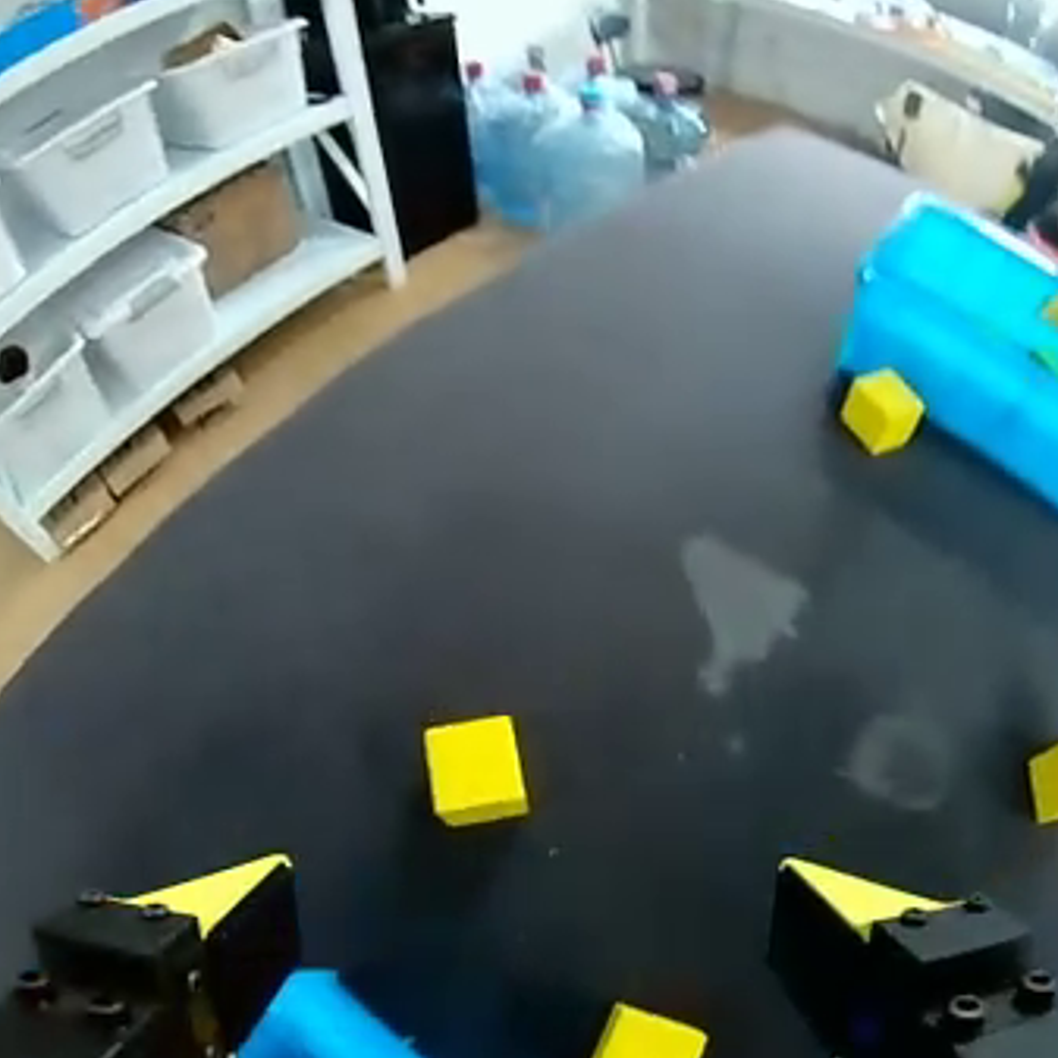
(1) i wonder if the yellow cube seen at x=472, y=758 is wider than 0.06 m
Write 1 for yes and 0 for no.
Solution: 0
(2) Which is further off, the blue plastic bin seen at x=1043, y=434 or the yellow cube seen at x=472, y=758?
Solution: My answer is the blue plastic bin.
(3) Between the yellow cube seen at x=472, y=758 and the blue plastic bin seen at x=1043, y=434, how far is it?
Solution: It comes to 0.333 m.
